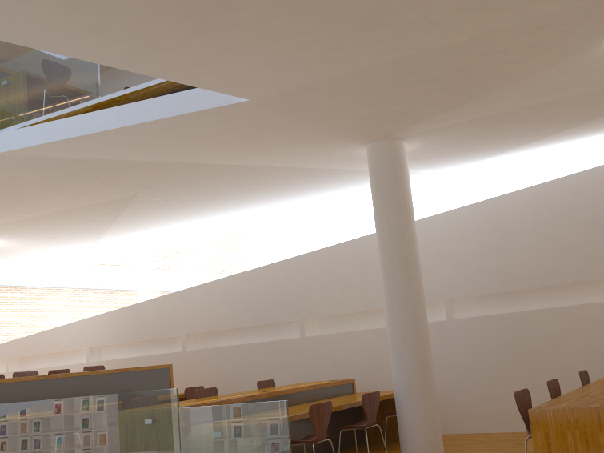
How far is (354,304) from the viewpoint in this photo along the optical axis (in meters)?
9.58

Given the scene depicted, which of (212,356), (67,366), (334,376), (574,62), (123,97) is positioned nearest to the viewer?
(574,62)

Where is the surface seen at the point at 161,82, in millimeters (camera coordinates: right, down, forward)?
(-1323, -1350, 6708)

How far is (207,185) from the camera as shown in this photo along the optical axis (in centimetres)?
904

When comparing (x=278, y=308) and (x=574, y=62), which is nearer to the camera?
(x=574, y=62)

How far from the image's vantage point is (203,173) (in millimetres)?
8575

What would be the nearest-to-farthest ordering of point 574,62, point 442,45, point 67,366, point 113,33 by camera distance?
point 113,33
point 442,45
point 574,62
point 67,366

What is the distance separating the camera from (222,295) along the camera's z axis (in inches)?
426

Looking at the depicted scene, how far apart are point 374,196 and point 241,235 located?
3849mm

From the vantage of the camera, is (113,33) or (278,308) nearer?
(113,33)

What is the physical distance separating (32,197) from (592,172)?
6924mm

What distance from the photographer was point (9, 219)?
1034 centimetres

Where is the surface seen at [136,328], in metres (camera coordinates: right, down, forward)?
(-2.72, 1.67, 11.72)

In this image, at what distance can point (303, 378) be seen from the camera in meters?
9.89

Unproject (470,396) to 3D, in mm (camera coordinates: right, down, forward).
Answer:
(2046, 2070, 8590)

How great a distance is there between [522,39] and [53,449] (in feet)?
18.2

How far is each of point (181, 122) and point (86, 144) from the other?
125cm

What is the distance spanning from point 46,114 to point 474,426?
19.8ft

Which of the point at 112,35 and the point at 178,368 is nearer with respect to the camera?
the point at 112,35

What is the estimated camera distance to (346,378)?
952 cm

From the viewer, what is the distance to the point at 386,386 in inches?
362

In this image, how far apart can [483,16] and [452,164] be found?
405 centimetres

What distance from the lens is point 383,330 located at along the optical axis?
30.5 feet
